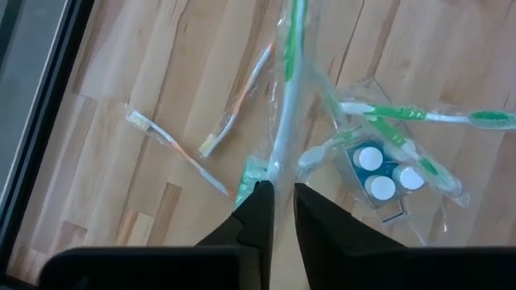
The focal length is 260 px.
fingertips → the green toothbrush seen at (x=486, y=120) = 179 millimeters
